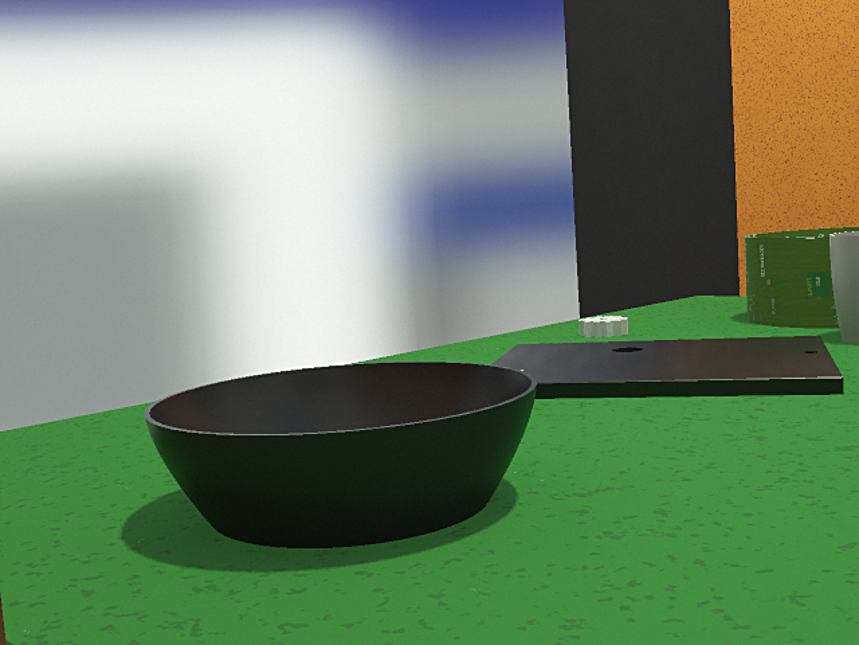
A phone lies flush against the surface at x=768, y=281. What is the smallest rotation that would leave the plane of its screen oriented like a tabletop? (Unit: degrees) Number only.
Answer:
90
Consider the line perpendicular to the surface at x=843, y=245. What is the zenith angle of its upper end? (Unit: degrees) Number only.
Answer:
89
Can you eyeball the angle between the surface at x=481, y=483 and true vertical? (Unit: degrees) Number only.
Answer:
30
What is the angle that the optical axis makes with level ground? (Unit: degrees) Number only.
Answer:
6
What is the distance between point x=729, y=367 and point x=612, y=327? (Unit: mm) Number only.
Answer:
234
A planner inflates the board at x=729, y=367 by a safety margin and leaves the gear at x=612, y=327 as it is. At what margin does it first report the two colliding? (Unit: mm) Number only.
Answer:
89
